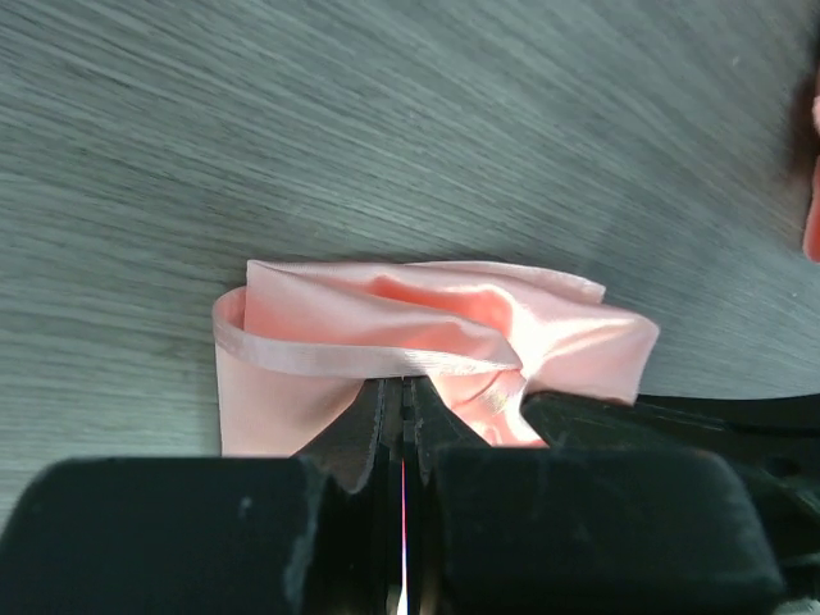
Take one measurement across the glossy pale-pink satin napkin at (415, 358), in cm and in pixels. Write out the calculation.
Real span ~ 14.7 cm
Edge pixels: (217, 358), (647, 358)
Span in the image = 647 - 217 = 430 px
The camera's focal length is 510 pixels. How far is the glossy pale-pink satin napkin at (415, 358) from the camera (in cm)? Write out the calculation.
Distance from the camera = focal length * real span / span in the image = 510 * 14.7 / 430 = 17.4 cm
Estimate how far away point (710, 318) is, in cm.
26.9
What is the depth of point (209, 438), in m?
0.156
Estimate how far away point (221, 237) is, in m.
0.134
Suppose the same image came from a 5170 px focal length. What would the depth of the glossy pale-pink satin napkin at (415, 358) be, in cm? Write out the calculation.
Distance from the camera = focal length * real span / span in the image = 5170 * 14.7 / 430 = 176.7 cm
